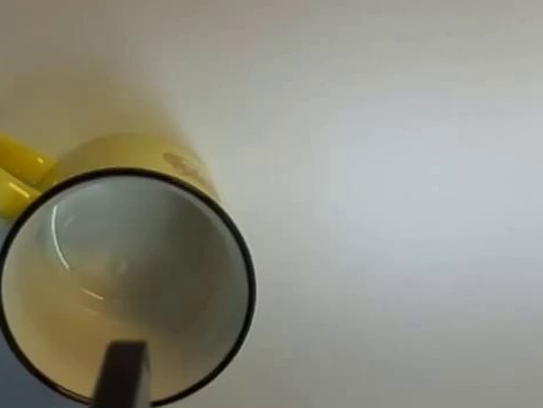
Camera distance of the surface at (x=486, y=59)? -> Maybe 15 inches.
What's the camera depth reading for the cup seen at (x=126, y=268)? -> I'd estimate 15 inches.
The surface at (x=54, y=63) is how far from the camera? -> Maybe 15 inches.
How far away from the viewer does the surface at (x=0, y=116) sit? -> I'd say 15 inches.
